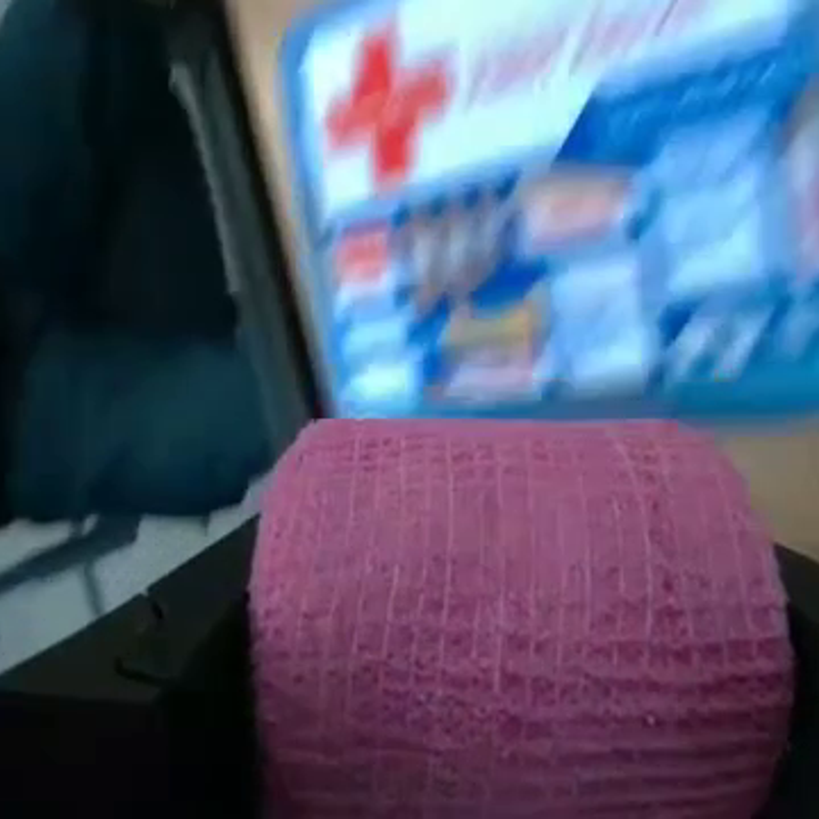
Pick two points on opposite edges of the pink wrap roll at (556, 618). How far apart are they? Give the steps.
Real span ≈ 5.1 cm
Edge pixels: (251, 618), (786, 618)
Span in pixels = 786 - 251 = 535 px
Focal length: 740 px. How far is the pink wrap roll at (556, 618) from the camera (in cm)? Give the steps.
Distance = focal length · real span / span in pixels = 740 · 5.1 / 535 = 7.1 cm
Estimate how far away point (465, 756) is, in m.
0.07
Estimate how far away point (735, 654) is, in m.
0.07
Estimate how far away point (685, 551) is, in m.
0.07
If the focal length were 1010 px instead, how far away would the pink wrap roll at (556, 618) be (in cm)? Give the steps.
Distance = focal length · real span / span in pixels = 1010 · 5.1 / 535 = 9.6 cm
